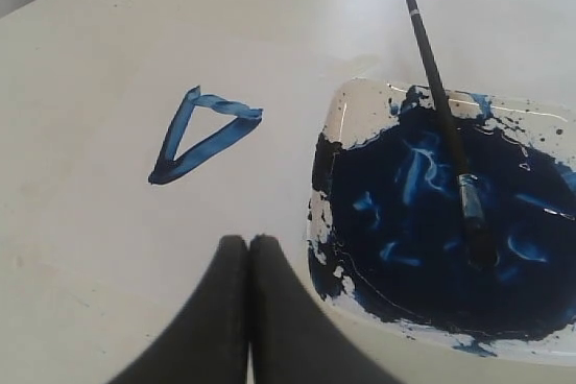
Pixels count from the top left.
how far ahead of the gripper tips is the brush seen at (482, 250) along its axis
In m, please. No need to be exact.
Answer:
0.24
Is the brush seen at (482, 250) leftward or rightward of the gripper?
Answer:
right
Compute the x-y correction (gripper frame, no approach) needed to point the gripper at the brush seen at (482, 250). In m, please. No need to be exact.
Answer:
right: 0.18, down: 0.15
